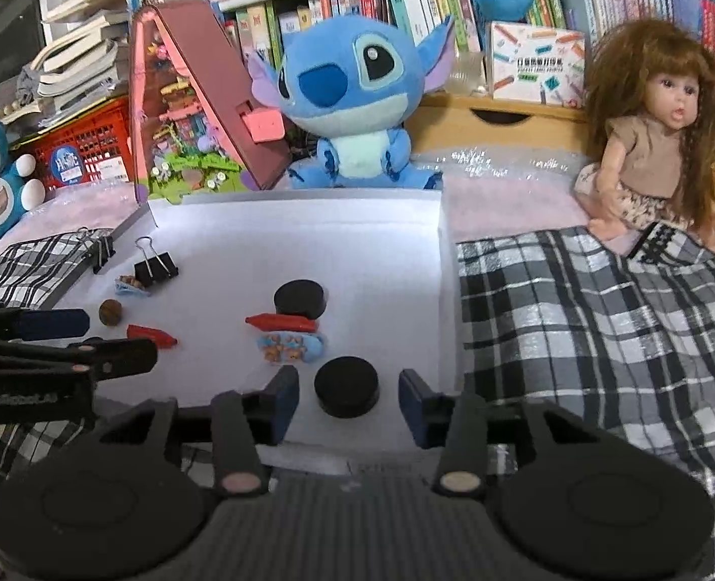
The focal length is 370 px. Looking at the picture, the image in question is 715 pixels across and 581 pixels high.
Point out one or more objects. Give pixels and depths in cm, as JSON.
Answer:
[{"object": "black puck", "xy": [348, 386], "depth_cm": 18.6}, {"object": "small printed clip", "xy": [288, 346], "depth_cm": 20.8}, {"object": "tray", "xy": [306, 215], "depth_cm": 32.3}]

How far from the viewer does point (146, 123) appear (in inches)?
13.88

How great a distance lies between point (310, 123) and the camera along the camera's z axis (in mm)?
329

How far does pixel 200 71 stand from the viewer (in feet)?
1.024

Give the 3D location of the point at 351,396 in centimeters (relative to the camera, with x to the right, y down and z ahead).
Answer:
(-0.3, 5.3, 18.1)

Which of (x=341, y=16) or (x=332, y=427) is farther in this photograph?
(x=341, y=16)

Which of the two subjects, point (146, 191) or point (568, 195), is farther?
point (146, 191)

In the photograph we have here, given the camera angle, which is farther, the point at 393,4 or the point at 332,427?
the point at 393,4

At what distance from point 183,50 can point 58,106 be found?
0.339 m

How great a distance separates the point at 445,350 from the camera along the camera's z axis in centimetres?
20.0

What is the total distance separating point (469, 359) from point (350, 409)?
7.6 centimetres

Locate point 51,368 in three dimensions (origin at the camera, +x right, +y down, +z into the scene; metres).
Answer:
(-0.124, 0.032, 0.112)

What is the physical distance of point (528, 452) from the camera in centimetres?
6.6

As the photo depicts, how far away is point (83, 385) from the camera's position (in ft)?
0.391

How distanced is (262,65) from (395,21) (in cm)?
17.1

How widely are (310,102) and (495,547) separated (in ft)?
1.121

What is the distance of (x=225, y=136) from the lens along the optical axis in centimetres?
34.8

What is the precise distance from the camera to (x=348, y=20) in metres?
0.279
